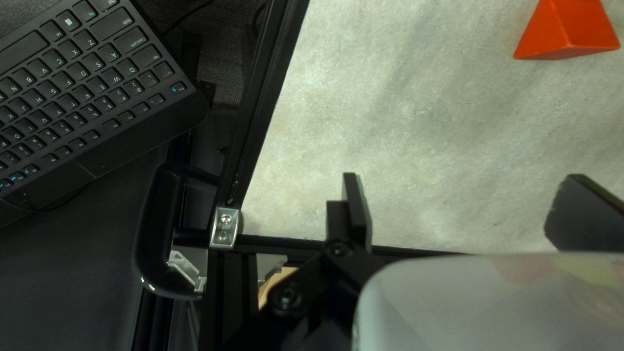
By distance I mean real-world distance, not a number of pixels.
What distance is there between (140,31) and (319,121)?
0.21 meters

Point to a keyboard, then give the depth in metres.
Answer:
[78, 85], 0.353 metres

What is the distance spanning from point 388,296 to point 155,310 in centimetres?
63.4

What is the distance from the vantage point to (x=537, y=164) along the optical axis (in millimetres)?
323

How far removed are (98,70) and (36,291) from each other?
1.462 feet

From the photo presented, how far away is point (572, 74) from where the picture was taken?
26.1cm

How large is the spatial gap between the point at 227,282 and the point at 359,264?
0.639ft

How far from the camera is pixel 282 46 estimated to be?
0.21 metres

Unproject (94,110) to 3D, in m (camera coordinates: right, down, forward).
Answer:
(-0.233, -0.070, 0.372)

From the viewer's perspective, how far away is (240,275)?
27.7 centimetres

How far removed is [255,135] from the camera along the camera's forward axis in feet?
0.80

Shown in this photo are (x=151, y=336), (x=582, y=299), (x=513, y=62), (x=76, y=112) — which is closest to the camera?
(x=582, y=299)

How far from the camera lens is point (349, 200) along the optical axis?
125mm

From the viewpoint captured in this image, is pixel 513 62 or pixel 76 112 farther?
pixel 76 112

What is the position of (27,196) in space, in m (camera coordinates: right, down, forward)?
(-0.360, 0.025, 0.438)

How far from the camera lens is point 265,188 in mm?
278

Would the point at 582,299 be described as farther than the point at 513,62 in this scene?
No

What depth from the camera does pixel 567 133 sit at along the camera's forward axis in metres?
0.30
